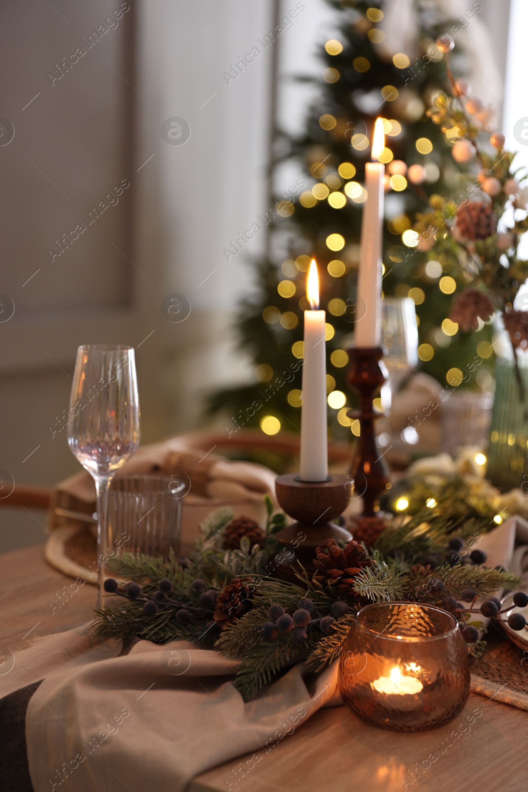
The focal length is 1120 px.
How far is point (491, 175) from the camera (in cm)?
112.9
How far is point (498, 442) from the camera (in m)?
1.202
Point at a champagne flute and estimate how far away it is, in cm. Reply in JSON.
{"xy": [104, 422], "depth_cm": 91.6}
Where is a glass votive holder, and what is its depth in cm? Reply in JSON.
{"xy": [404, 667], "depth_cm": 77.3}
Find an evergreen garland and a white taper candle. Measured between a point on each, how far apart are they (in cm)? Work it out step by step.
Evergreen garland: at (281, 593), depth ≈ 85.9 cm
White taper candle: at (371, 249), depth ≈ 107.9 cm
Gap in the image plane ≈ 30.5 cm
Depth gap = 107.9 - 85.9 = 22.0 cm
Straight-line distance = sqrt(gap in the image plane^2 + depth gap^2) = sqrt(30.5^2 + 22.0^2) = 37.6 cm
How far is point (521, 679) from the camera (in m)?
0.869
